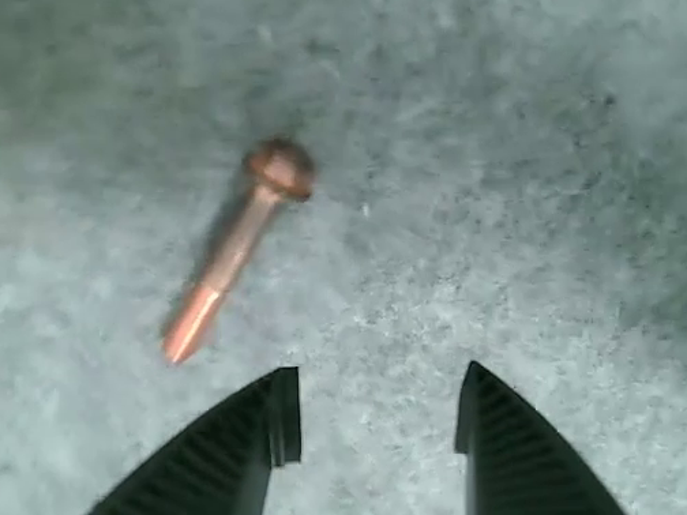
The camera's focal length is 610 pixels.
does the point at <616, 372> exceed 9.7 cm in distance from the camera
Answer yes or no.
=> Yes.
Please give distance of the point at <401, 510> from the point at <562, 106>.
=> 14.9 cm.
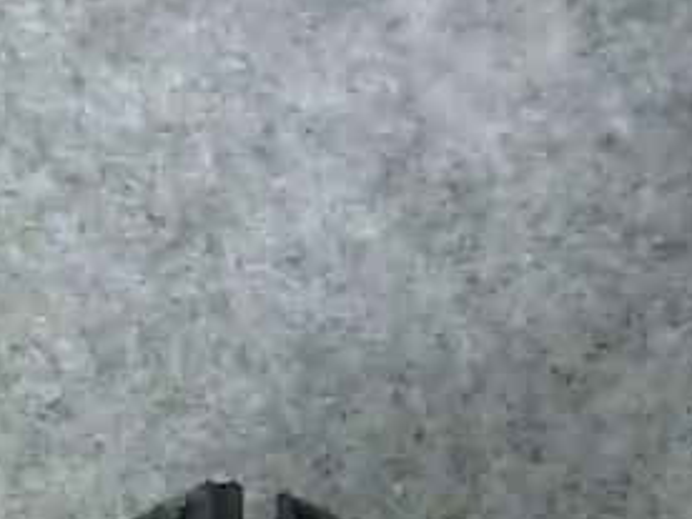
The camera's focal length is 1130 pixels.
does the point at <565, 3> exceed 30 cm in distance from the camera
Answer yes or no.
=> No.
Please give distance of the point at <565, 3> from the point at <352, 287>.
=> 4.9 cm.
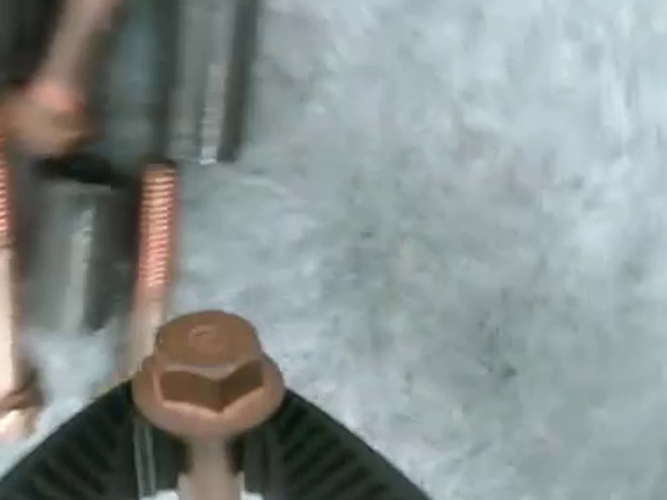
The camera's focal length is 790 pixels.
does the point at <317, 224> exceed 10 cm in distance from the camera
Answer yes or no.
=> Yes.
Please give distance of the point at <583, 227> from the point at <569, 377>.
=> 3.9 cm.
